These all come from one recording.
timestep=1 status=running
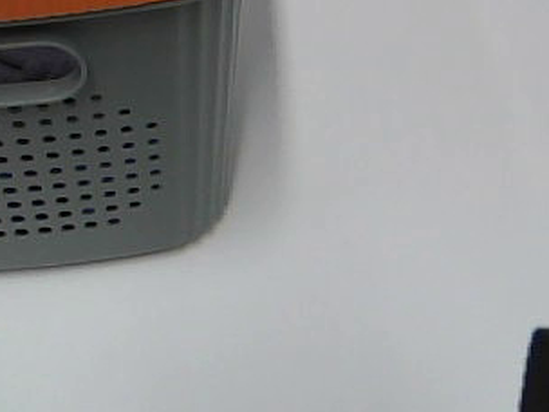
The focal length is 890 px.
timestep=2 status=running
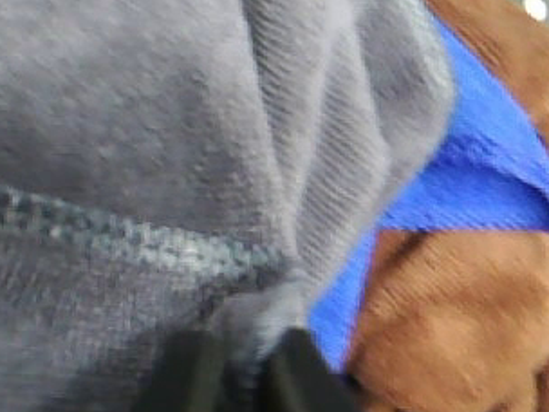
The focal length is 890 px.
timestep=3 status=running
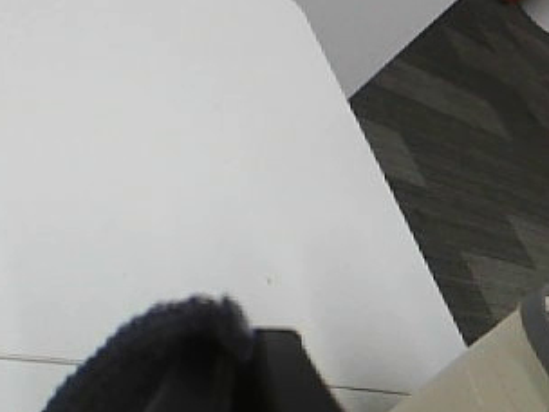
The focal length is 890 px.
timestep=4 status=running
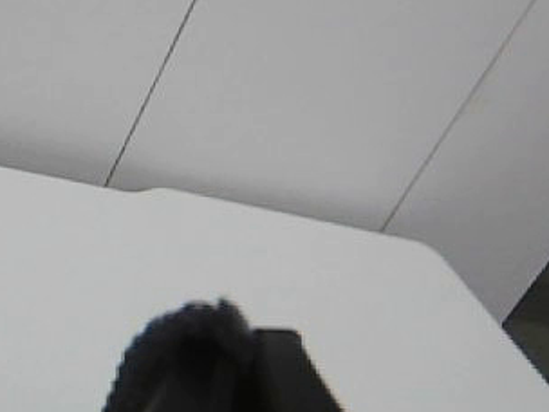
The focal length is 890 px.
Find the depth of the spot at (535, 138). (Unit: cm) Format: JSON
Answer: {"value_cm": 120.6}
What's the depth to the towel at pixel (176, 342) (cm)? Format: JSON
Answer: {"value_cm": 11.4}
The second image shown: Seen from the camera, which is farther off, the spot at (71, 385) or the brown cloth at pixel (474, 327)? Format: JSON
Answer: {"value": "brown cloth at pixel (474, 327)"}
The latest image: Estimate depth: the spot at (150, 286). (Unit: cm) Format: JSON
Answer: {"value_cm": 78.4}
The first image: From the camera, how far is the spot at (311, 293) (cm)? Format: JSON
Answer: {"value_cm": 43.0}
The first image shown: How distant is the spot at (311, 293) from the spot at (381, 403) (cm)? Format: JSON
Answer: {"value_cm": 6.2}
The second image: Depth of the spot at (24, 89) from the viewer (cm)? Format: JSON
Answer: {"value_cm": 11.5}
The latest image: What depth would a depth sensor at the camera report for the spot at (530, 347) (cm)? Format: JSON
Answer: {"value_cm": 280.4}
